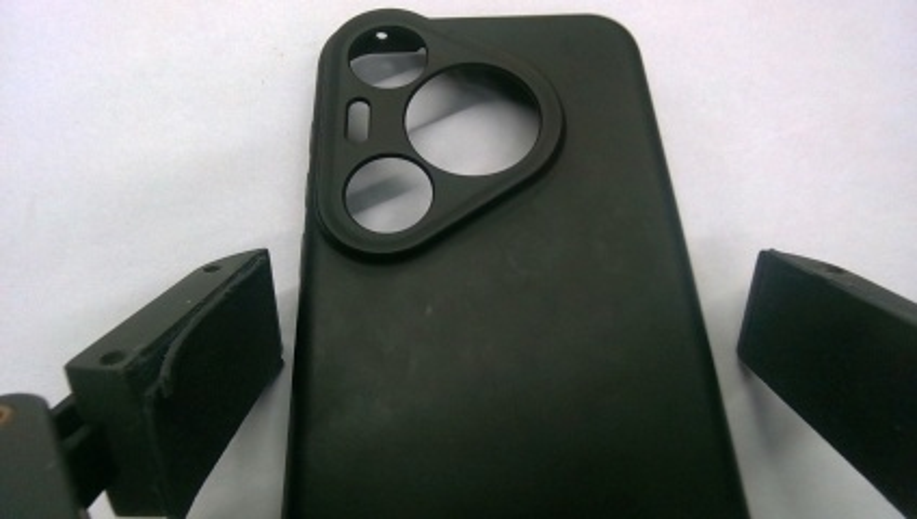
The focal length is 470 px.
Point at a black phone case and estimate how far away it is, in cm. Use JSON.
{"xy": [507, 390], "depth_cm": 8.3}
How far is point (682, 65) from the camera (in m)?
0.12
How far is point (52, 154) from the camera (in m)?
0.11
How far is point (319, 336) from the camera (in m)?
0.09
